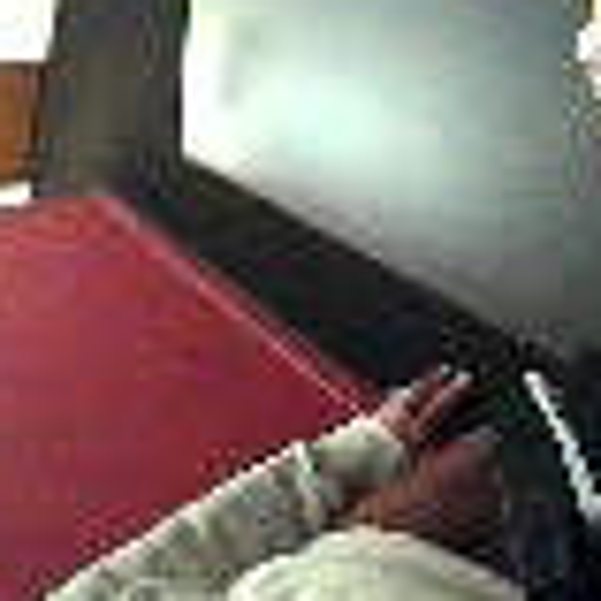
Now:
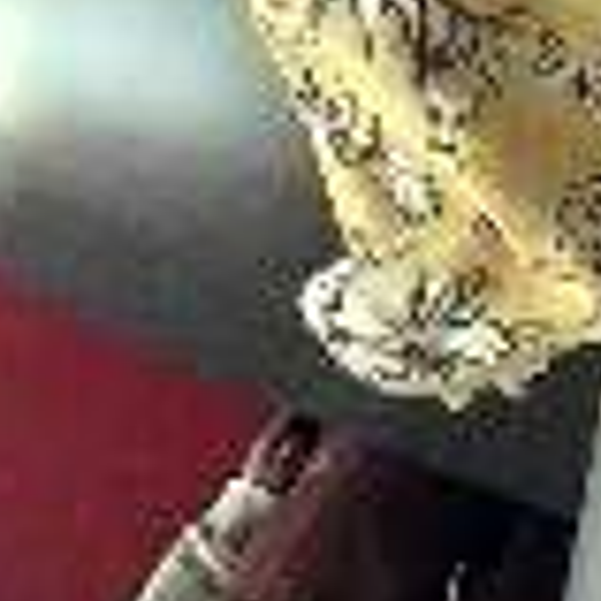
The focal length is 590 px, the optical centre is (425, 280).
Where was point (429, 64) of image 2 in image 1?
out of view
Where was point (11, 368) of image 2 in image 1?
[174, 359]
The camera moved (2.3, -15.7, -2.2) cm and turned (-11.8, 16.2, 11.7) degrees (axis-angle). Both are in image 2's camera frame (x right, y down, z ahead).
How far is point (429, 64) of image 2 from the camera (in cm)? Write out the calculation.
In image 1: out of view, so can't triangulate
Depth ≈ 18.4 cm
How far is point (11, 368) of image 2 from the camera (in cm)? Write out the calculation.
In image 1: (174, 359)
Lens distortion: too large to triangulate
Depth ≈ 157.6 cm
